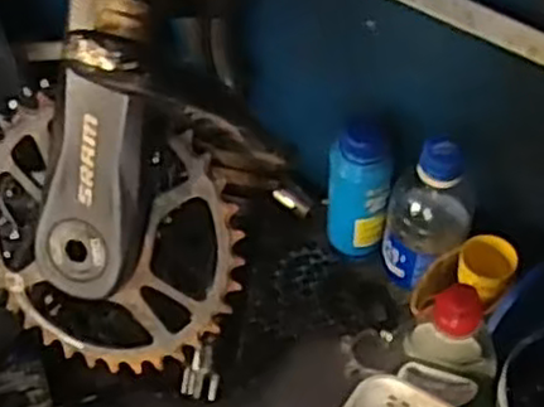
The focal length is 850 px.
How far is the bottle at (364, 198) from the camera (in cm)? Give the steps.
Endpoints: (360, 120), (357, 259)
Physical size ≈ 10.8 cm
Apparent size = √((360 - 357)² + (259 - 120)²) = 139 px
Depth = focal length × physical size / apparent size = 850 × 10.8 / 139 = 66.0 cm
